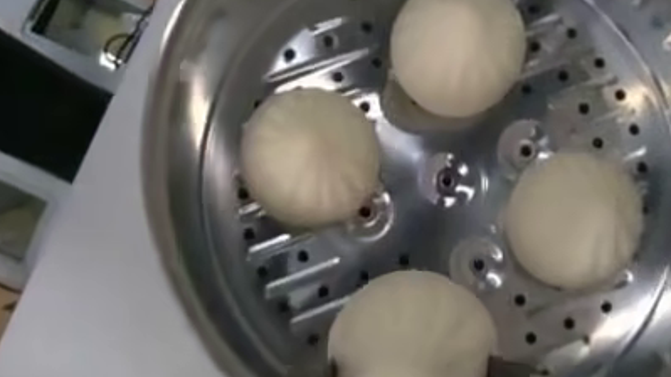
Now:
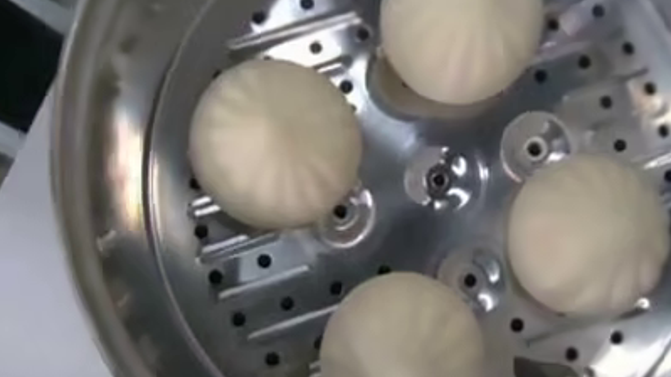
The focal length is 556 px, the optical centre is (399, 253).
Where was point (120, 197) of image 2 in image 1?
[185, 205]
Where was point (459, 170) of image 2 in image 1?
[463, 171]
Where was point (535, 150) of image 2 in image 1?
[526, 151]
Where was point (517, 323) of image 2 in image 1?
[520, 299]
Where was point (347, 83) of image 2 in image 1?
[365, 104]
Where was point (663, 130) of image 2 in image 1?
[633, 129]
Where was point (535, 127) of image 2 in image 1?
[525, 132]
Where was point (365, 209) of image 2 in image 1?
[386, 208]
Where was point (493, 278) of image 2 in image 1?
[498, 259]
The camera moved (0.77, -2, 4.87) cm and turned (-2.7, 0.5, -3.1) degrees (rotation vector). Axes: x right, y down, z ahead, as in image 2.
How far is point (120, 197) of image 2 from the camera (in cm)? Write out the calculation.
In image 1: (185, 205)
Lens distortion: small
Without the rotation = (185, 205) rotated by (2.7, -0.5, 3.1) degrees = (182, 167)
Shift in x = 182 - 120 = 62 px
Pixels from centre = 182 - 399 = -217 px
Depth = (focal length * move right - pixels from centre * move ahead) / shift = (556 * 0.77 - (-217) * 4.87) / 62 = (428.12 - (-1056.79)) / 62 = 1484.91 / 62 = 24.0 cm
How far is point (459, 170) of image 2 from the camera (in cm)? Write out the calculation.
In image 1: (463, 171)
Lens distortion: small
Without the rotation = (463, 171) rotated by (2.7, -0.5, 3.1) degrees = (464, 148)
Shift in y = 148 - 170 = -22 px
Pixels from centre = 148 - 253 = -105 px
Depth = (focal length * move down - pixels from centre * move ahead) / shift = (556 * (-2) - (-105) * 4.87) / (-22) = (-1112 - (-511.35)) / (-22) = -600.65 / (-22) = 27.3 cm
